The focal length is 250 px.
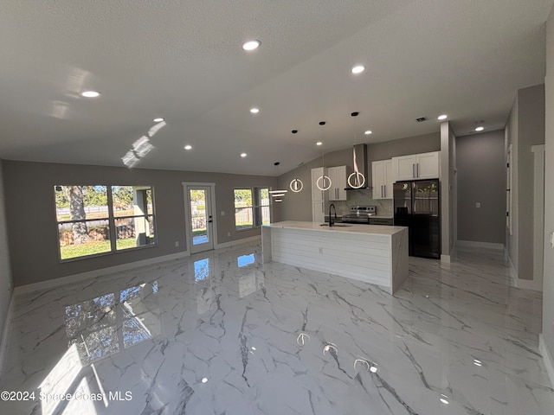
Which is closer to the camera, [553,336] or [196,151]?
[553,336]

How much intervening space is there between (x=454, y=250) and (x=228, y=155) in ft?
19.9

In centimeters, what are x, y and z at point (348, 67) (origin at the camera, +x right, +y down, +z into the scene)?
(78, -153, 275)

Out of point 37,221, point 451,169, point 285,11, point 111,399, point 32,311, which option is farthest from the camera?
point 451,169

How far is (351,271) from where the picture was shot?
4.51 metres

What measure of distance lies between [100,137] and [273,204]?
6.01 meters

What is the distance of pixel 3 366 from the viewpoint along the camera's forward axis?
2424mm

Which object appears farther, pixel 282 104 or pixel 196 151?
pixel 196 151

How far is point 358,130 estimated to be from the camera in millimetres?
5410

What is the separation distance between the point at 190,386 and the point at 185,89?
8.83ft

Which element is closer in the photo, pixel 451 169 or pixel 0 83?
pixel 0 83

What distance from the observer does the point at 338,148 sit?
24.1 ft

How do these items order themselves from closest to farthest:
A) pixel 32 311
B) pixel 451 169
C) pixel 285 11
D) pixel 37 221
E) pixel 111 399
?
pixel 285 11 < pixel 111 399 < pixel 32 311 < pixel 37 221 < pixel 451 169

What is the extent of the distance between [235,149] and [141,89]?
3785 mm

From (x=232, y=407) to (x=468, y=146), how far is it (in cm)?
746

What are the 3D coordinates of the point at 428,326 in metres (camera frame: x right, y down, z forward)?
(1.68, 1.33, 2.80)

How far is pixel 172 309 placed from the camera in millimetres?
3500

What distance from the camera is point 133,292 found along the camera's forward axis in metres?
4.26

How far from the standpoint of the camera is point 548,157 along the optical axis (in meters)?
2.15

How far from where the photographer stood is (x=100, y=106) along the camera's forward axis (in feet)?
8.69

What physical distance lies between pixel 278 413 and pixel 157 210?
5550 millimetres

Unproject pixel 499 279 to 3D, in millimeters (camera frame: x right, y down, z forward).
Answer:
(3670, 1195, 4148)

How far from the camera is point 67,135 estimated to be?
351 cm
